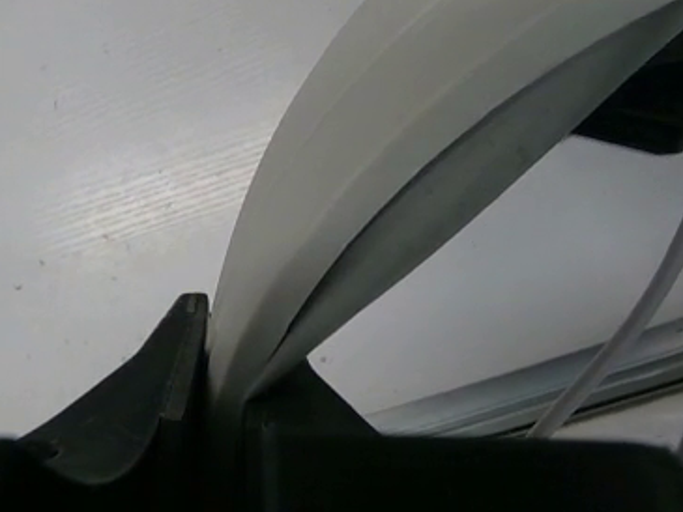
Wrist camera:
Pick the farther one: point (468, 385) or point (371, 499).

point (468, 385)

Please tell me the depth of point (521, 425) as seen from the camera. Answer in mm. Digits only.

497

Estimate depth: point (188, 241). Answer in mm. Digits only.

493

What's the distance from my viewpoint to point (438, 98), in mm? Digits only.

80

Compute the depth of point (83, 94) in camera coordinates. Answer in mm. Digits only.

483

